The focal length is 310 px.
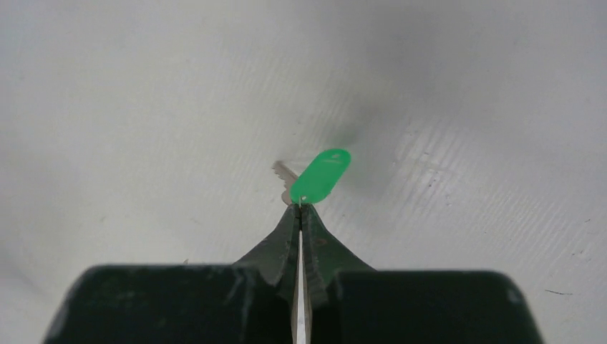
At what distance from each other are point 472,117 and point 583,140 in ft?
0.181

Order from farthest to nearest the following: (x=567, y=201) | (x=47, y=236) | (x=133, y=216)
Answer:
(x=47, y=236) > (x=133, y=216) > (x=567, y=201)

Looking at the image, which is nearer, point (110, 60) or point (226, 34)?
point (226, 34)

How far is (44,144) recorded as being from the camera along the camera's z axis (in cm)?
23.8

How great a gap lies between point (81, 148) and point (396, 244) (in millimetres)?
237

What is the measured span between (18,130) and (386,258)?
0.293 metres

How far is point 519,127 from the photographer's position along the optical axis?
163 millimetres

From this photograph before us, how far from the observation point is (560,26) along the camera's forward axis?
14.9 cm

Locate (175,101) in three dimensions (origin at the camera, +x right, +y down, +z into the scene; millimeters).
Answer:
(-85, -49, 204)

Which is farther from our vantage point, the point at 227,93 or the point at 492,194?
the point at 227,93

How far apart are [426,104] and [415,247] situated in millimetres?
87

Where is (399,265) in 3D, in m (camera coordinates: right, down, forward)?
(0.061, 0.058, 0.196)

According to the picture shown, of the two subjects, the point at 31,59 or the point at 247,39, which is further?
the point at 31,59

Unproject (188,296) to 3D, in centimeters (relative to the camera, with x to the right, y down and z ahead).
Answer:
(-1.2, 1.2, 3.1)

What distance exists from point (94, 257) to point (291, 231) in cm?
23.1

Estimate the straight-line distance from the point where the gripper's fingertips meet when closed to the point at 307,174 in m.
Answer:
0.035

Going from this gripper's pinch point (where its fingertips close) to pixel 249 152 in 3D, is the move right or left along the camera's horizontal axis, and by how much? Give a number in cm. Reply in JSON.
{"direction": "left", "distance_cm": 3.4}

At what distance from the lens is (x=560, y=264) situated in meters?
0.174

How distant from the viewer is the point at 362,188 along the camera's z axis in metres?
0.190

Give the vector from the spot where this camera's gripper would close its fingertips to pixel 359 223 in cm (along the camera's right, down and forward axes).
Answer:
(3.7, 1.3, 4.6)

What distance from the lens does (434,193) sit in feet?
0.592

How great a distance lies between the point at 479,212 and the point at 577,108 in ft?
0.230

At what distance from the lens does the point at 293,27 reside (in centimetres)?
17.6

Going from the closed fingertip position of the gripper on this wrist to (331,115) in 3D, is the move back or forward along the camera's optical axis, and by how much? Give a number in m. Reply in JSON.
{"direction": "forward", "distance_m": 0.034}

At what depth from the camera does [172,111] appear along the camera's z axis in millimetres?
206

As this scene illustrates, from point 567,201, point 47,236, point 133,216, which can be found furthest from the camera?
point 47,236

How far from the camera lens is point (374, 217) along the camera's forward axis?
192 mm
